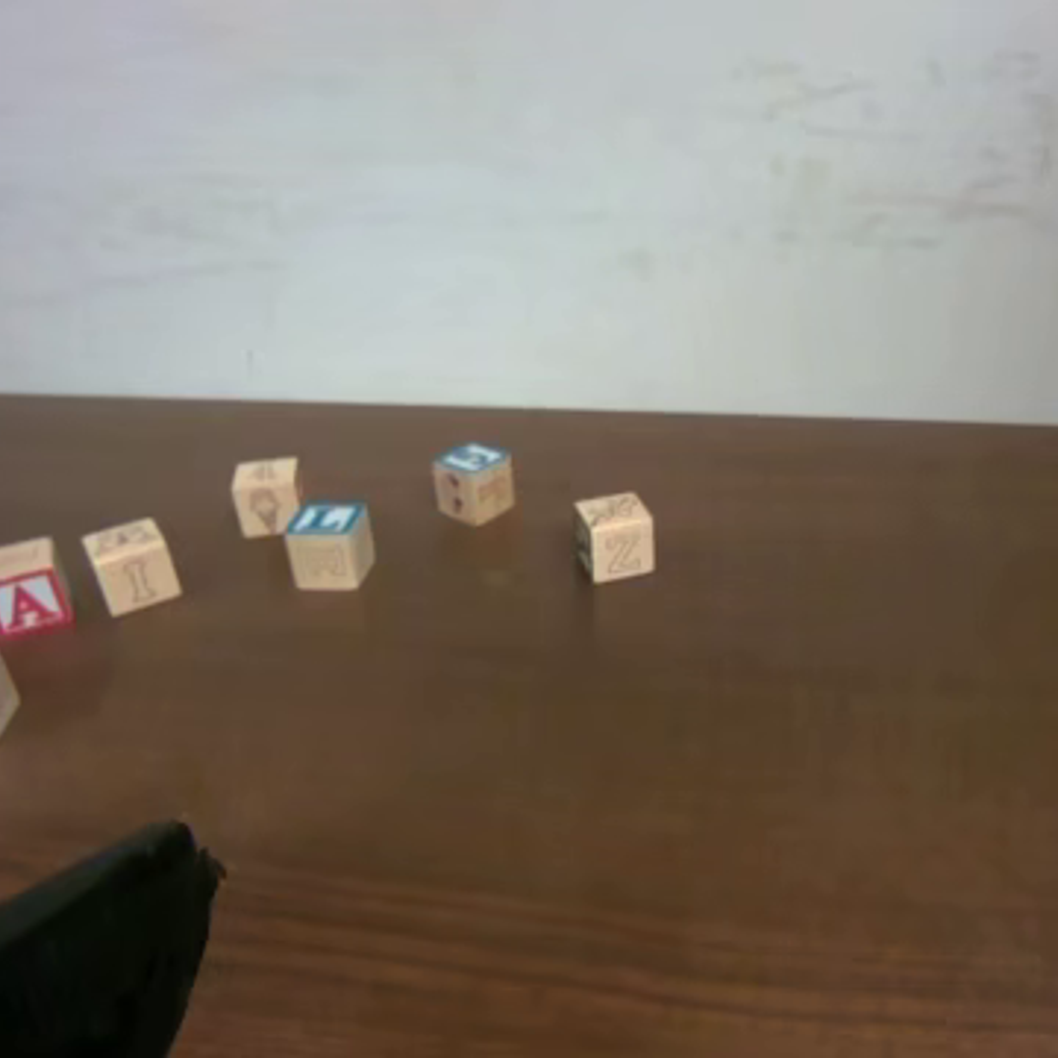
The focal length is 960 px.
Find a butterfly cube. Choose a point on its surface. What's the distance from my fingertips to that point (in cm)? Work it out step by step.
Where the fingertips would meet: pixel (653, 876), depth ≈ 9.5 cm
Butterfly cube: pixel (327, 533), depth ≈ 43.4 cm
Ahead = object depth − fingertip depth = 43.4 − 9.5 = 33.9 cm
Right of the fingertips ≈ -14.9 cm
Down from the fingertips ≈ -3.2 cm
Total distance = √(ahead² + right² + down²) = √(33.9² + (-14.9)² + (-3.2)²) = 37.2 cm
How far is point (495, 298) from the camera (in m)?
0.605
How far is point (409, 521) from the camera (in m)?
0.507
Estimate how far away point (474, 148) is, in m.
0.559
